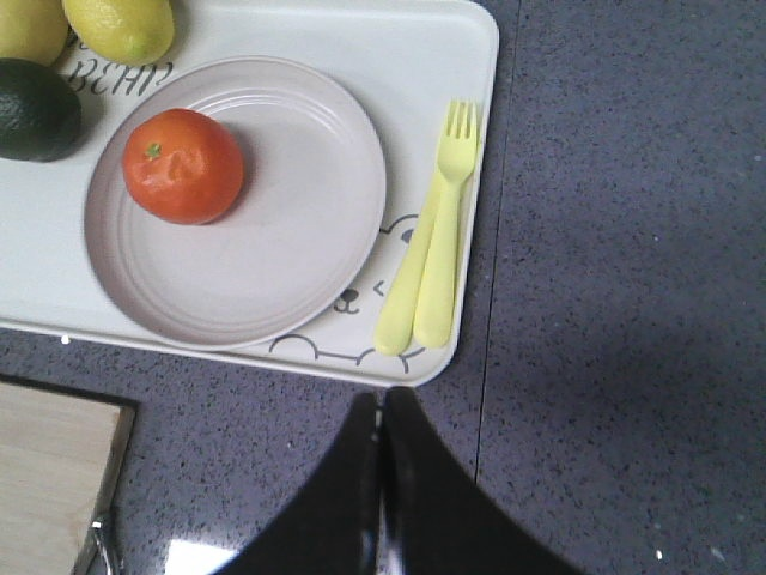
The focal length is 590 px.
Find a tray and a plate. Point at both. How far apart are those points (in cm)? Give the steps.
Tray: at (395, 53), depth ≈ 41.2 cm
Plate: at (232, 282), depth ≈ 38.2 cm
Offset in the image plane ≈ 19.1 cm
Depth offset = 41.2 - 38.2 = 3.0 cm
Distance = √(offset in the image plane² + depth offset²) = √(19.1² + 3.0²) = 19.3 cm
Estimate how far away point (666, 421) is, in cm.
32.5
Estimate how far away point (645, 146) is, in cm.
37.2
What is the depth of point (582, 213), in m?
0.36
